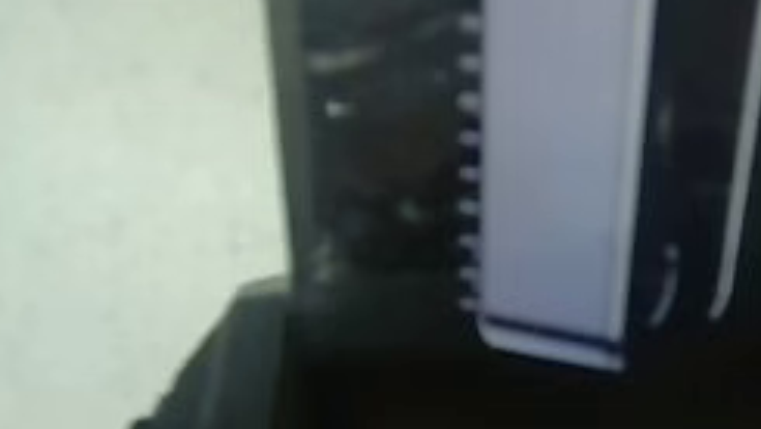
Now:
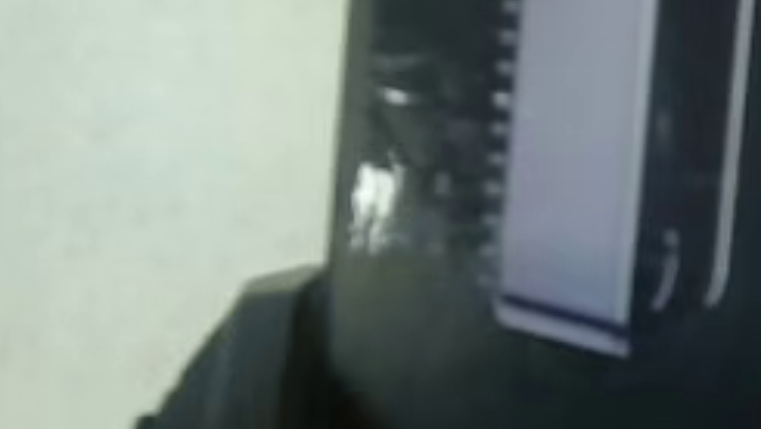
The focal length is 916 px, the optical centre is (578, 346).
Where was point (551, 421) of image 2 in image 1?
moved
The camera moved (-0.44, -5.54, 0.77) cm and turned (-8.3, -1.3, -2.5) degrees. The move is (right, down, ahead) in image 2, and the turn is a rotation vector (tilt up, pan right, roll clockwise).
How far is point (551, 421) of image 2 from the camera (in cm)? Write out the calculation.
Match in image 1: it moved, so can't triangulate
Depth by eye: about 9.0 cm
